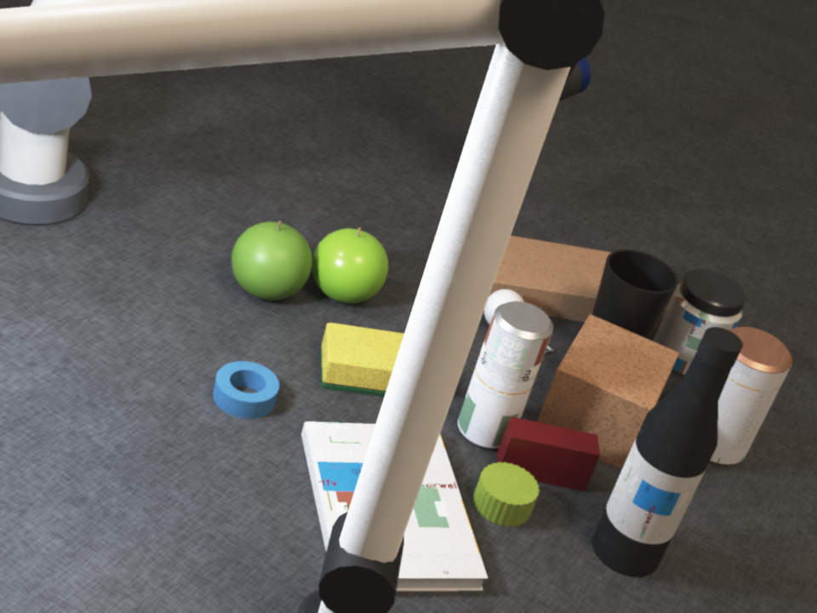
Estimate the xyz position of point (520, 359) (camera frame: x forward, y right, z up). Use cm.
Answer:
(112.4, 9.6, -4.6)

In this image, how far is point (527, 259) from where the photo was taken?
4.614ft

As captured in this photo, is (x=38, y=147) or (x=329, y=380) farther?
(x=38, y=147)

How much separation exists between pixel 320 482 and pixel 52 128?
448 millimetres

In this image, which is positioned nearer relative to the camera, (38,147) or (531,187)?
(38,147)

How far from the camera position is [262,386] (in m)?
1.169

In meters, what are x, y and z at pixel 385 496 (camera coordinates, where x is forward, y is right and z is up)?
(0.847, -0.015, -0.123)

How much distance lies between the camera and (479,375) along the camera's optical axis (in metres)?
1.154

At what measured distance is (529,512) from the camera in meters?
1.117

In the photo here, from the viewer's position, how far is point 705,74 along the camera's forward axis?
204.5cm

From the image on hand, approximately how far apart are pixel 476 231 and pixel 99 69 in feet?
0.730

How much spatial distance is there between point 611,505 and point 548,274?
1.196 feet

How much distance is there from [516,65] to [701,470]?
1.561 ft

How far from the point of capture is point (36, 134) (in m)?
1.267

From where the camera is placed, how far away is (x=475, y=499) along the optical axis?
1122mm

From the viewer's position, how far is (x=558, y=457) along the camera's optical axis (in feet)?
3.771

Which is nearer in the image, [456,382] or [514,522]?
[456,382]
